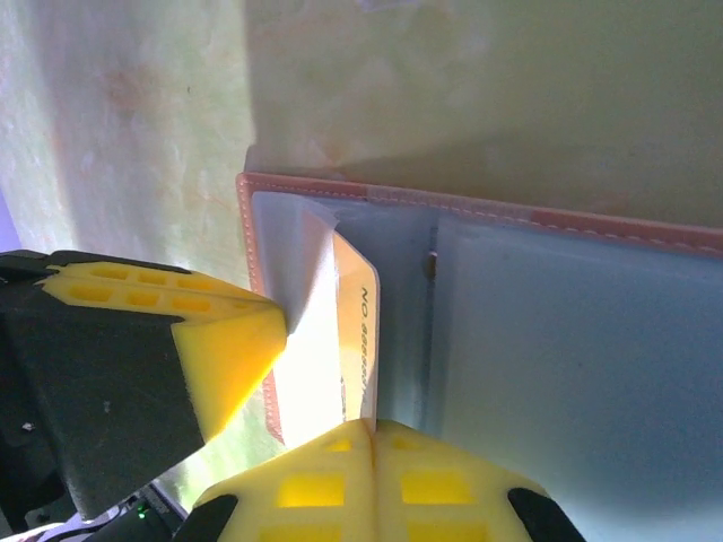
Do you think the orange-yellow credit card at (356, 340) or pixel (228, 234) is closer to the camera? orange-yellow credit card at (356, 340)
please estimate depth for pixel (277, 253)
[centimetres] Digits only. 14.1
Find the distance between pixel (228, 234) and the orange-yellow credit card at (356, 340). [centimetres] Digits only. 7.9
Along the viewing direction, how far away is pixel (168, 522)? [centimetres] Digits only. 36.7
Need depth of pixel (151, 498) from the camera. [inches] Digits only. 15.0
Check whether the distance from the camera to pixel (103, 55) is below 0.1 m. no
